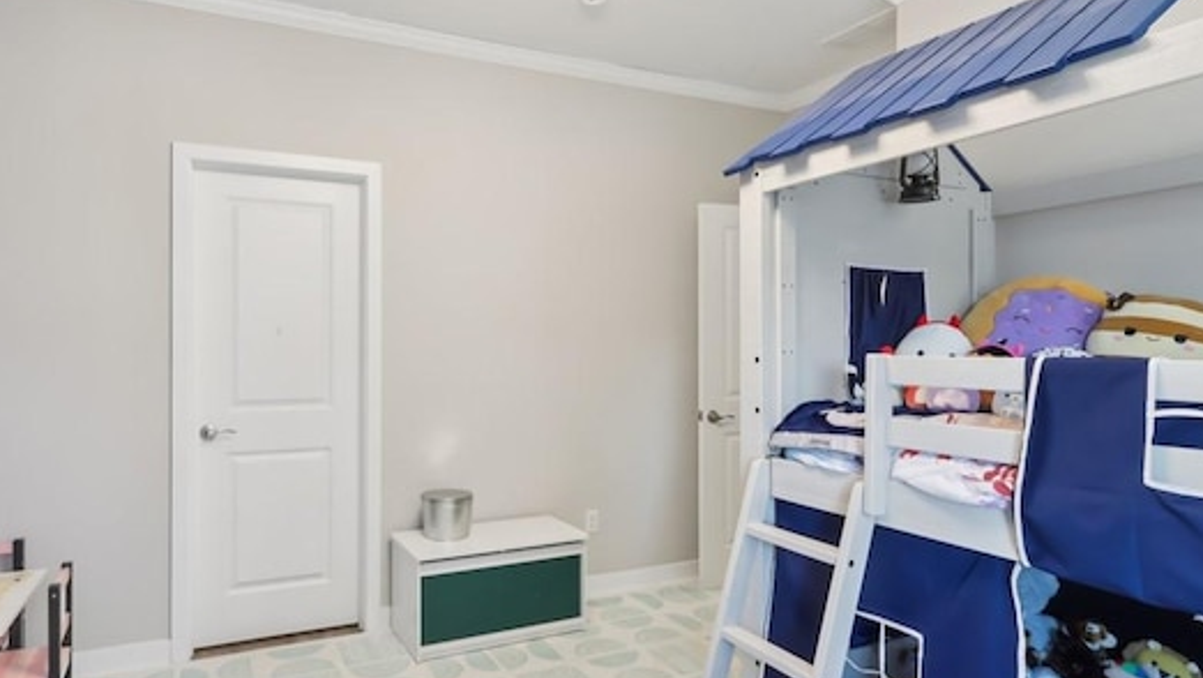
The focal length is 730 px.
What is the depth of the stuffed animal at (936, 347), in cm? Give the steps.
Opposite edges: (937, 321), (937, 412)
Real span: about 26.6 cm
Apparent span = 412 - 321 = 91 px
Distance = focal length * real span / apparent span = 730 * 26.6 / 91 = 213.4 cm
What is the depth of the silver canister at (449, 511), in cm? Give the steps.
Opposite edges: (419, 514), (473, 514)
Real span: about 22.2 cm
Apparent span = 473 - 419 = 54 px
Distance = focal length * real span / apparent span = 730 * 22.2 / 54 = 300.1 cm
